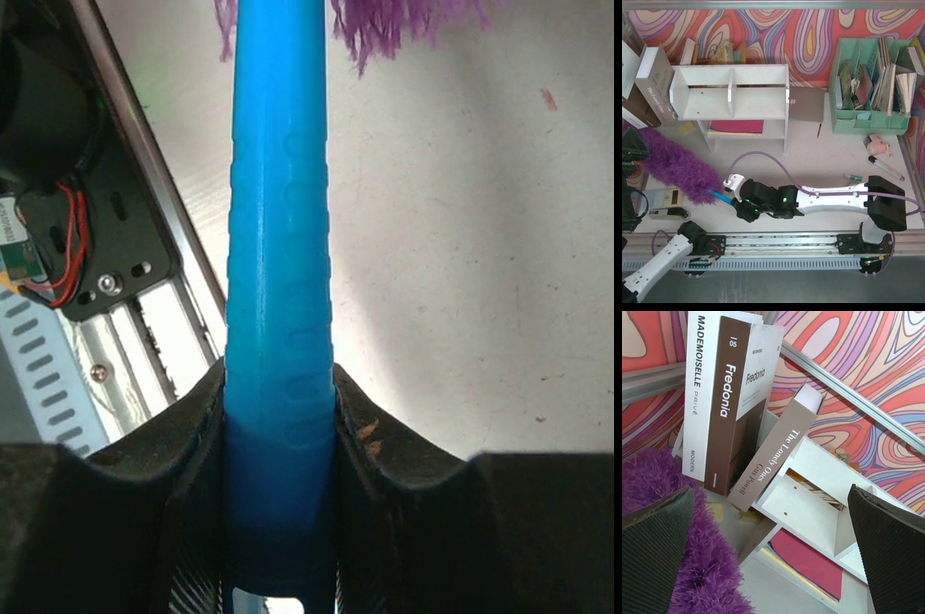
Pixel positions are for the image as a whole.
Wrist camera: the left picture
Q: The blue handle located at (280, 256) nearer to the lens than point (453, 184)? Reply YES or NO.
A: YES
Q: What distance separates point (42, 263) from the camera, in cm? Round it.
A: 26 cm
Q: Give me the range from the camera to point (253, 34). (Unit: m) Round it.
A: 0.10 m
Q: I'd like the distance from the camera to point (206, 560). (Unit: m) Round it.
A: 0.08 m
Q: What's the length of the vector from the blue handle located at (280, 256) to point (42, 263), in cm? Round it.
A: 22 cm
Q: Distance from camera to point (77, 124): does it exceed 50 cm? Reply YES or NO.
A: NO
